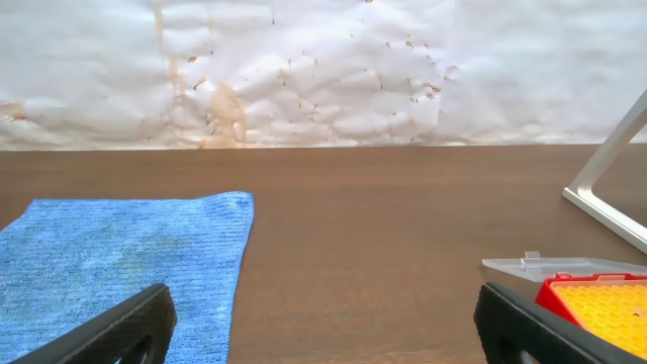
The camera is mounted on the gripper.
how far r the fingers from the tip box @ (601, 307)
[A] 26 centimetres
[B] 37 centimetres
[A] 26 centimetres
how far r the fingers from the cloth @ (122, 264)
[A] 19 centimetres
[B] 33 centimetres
[B] 33 centimetres
